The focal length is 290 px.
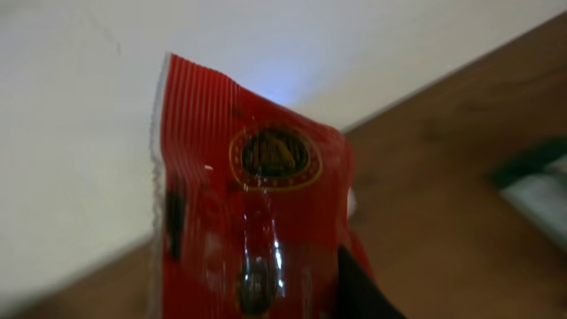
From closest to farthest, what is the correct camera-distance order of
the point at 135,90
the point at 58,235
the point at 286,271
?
1. the point at 286,271
2. the point at 135,90
3. the point at 58,235

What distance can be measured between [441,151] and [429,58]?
167 mm

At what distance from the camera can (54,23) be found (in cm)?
24.5

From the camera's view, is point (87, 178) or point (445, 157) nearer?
point (87, 178)

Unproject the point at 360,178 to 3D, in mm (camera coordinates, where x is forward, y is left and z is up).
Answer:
(474, -122, -30)

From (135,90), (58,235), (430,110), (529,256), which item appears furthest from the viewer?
(430,110)

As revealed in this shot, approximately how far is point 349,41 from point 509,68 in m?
0.366

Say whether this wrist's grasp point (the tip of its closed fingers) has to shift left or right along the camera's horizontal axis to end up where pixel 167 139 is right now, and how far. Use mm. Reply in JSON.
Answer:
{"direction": "left", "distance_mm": 31}

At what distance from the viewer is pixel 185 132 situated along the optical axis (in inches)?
3.16

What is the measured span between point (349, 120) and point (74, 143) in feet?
1.392

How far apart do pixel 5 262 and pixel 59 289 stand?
0.084 m

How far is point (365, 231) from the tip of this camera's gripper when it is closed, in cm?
35.7

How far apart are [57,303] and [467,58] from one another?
0.838 m

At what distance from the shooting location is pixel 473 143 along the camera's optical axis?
46.9 cm

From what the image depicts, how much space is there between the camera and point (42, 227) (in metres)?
0.406

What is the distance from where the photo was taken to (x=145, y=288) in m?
0.436

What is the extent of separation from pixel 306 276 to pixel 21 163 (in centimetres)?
39.6

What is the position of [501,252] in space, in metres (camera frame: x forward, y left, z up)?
(0.376, -0.285, -0.123)

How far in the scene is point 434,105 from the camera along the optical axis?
52.7 cm

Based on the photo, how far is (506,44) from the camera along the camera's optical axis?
0.577 meters

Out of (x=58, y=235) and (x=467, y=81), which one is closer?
(x=58, y=235)

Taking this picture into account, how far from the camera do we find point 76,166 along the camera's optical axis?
14.10 inches

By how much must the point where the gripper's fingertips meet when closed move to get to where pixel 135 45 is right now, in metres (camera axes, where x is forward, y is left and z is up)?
(0.190, 0.150, 0.148)

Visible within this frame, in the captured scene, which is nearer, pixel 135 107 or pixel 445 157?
pixel 135 107

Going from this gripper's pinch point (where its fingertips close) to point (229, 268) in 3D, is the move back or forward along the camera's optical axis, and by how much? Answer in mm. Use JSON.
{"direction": "back", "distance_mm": 25}

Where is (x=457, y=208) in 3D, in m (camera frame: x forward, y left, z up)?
(0.418, -0.251, -0.071)

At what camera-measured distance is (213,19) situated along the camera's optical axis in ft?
0.983
